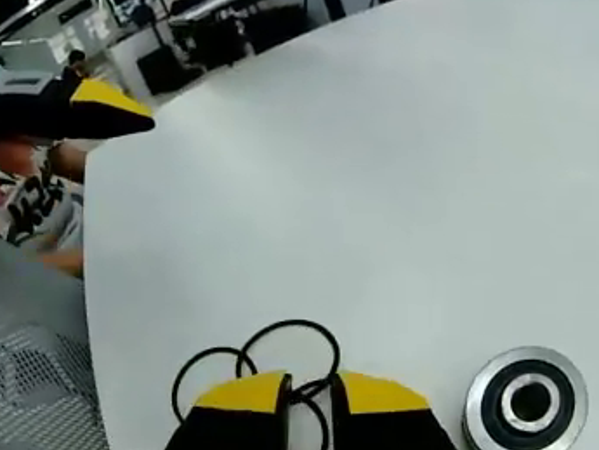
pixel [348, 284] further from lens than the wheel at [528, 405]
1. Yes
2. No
1. Yes
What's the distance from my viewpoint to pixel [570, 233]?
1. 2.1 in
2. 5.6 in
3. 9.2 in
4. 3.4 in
2. 5.6 in
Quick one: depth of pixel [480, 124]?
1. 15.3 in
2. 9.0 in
2. 9.0 in
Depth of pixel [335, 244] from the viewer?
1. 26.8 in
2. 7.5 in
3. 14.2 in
2. 7.5 in
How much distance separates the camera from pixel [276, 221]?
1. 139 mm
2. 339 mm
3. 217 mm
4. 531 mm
3. 217 mm
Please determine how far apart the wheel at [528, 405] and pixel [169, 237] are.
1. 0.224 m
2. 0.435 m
1. 0.224 m
